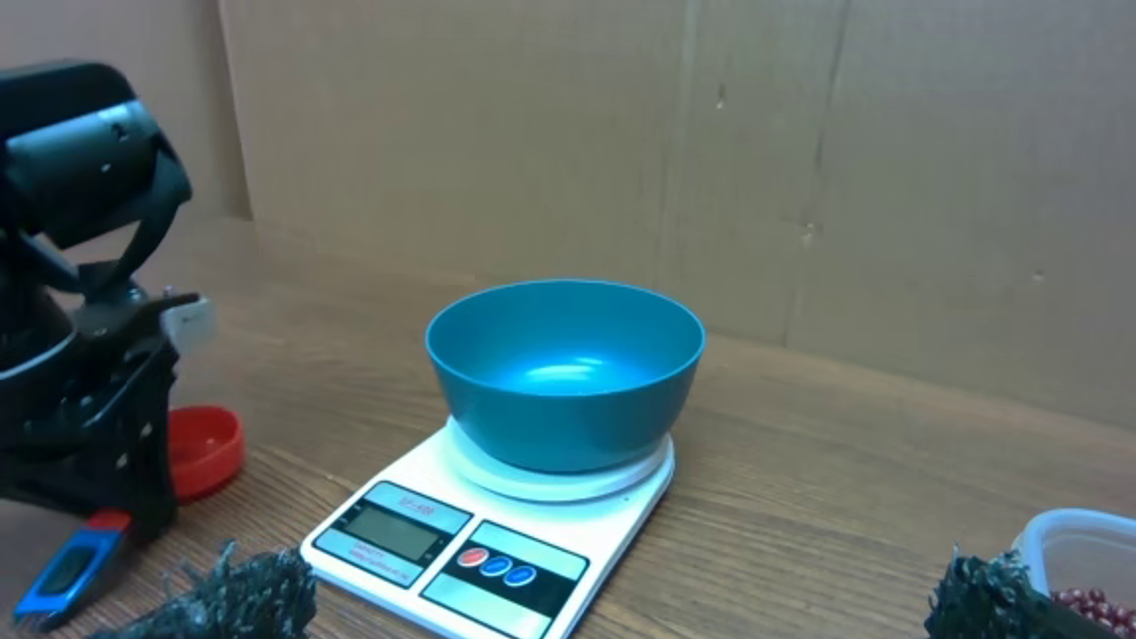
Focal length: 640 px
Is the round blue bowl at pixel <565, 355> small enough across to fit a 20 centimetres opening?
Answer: Yes.
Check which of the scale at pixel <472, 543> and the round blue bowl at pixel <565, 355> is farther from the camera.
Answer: The round blue bowl.
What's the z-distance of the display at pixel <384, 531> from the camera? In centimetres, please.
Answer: 34.4 centimetres.
